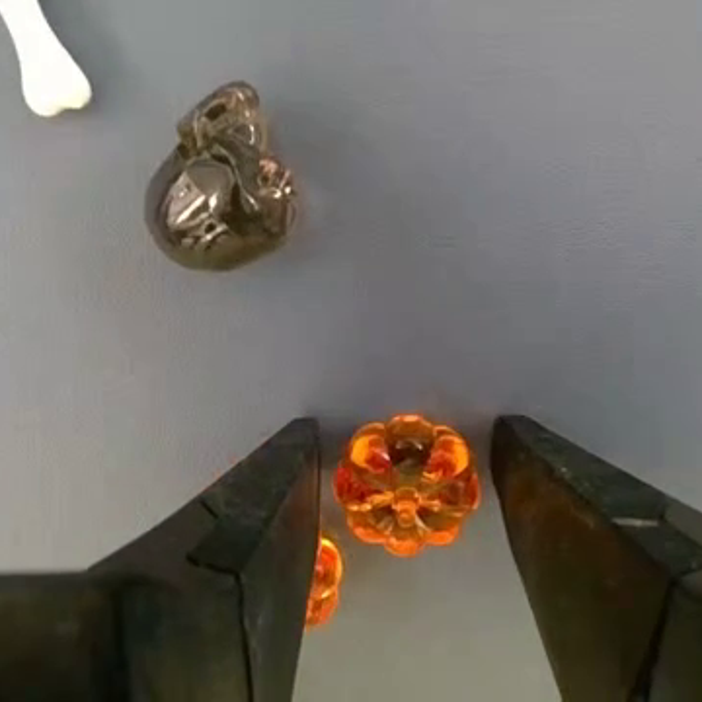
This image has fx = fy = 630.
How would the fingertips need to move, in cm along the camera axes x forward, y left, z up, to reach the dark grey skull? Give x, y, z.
-3.2, 2.6, 3.7
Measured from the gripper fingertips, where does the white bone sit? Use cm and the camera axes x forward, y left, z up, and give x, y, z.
-2.7, 5.0, 5.6
